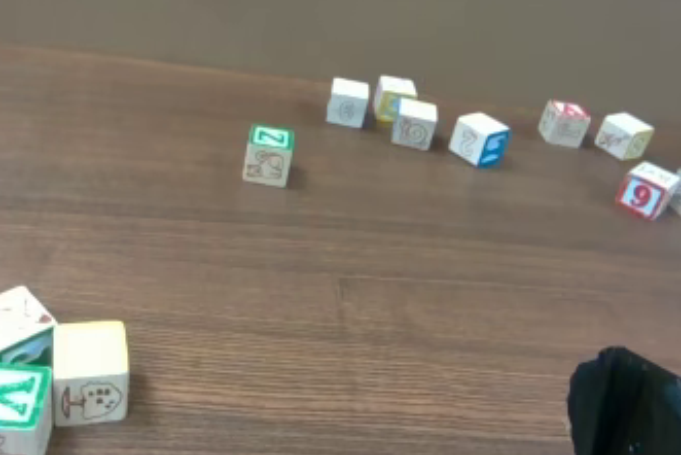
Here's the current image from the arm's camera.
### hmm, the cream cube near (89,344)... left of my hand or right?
left

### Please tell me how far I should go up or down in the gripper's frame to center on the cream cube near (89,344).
down: 12.4 cm

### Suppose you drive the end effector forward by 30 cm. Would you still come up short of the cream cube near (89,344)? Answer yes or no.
no

